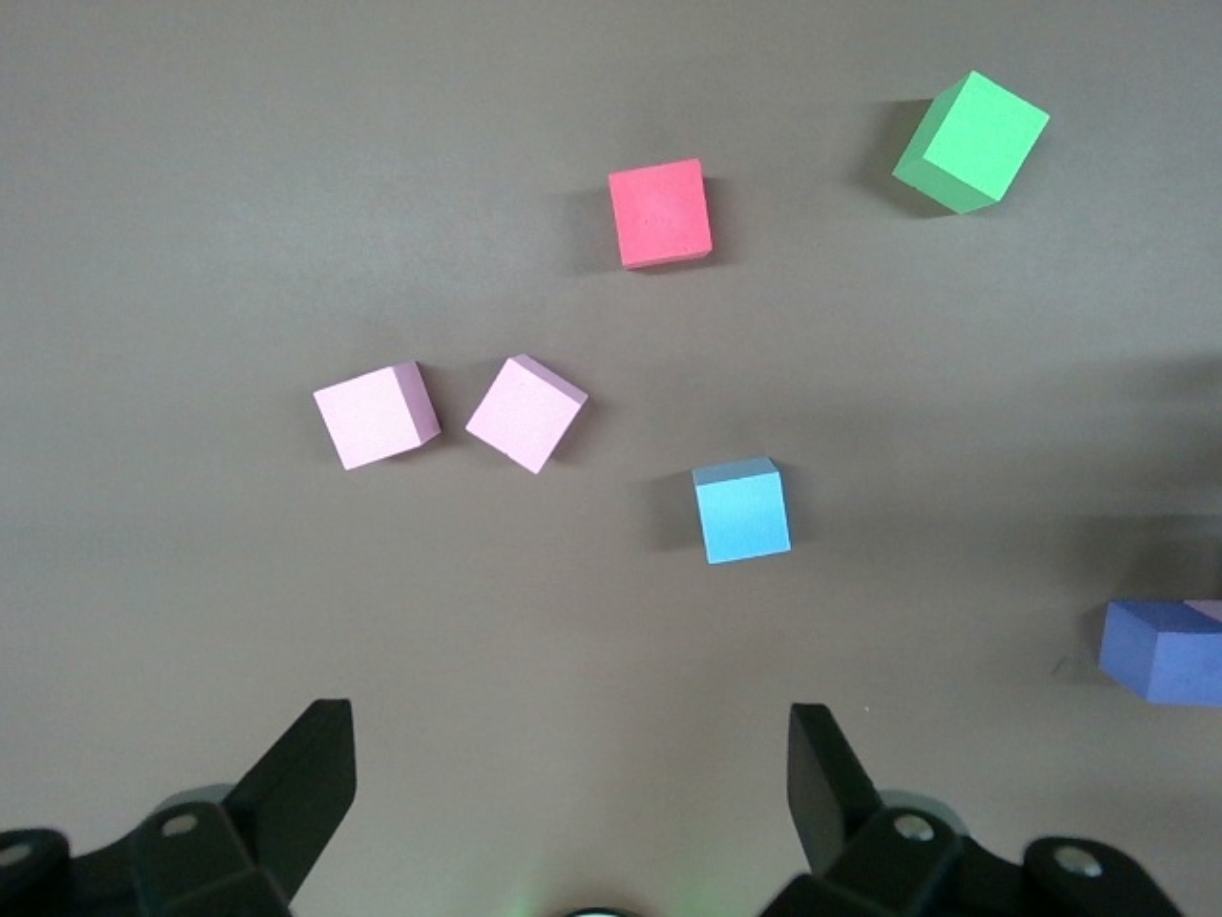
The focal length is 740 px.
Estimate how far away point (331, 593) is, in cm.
61.9
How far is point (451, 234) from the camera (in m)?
0.558
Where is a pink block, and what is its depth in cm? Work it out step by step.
Pixel: (659, 205)
Opposite edges: (654, 167), (669, 261)
Apparent size = √((669 − 654)² + (261 − 167)²) = 95 px
True size ≈ 6.2 cm
Depth = focal length × true size ÷ apparent size = 740 × 6.2 ÷ 95 = 48.3 cm
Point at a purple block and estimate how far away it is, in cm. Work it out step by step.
Pixel: (379, 415)
Opposite edges: (330, 431), (428, 398)
Apparent size = √((428 − 330)² + (431 − 398)²) = 103 px
True size ≈ 7.4 cm
Depth = focal length × true size ÷ apparent size = 740 × 7.4 ÷ 103 = 53.2 cm
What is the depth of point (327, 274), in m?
0.566
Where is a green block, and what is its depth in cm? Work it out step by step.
Pixel: (978, 132)
Opposite edges: (925, 117), (1017, 172)
Apparent size = √((1017 − 925)² + (172 − 117)²) = 107 px
True size ≈ 7.2 cm
Depth = focal length × true size ÷ apparent size = 740 × 7.2 ÷ 107 = 49.8 cm
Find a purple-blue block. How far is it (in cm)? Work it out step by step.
Pixel: (1159, 650)
Opposite edges: (1160, 602), (1160, 702)
Apparent size = 702 − 602 = 100 px
True size ≈ 7.8 cm
Depth = focal length × true size ÷ apparent size = 740 × 7.8 ÷ 100 = 57.7 cm
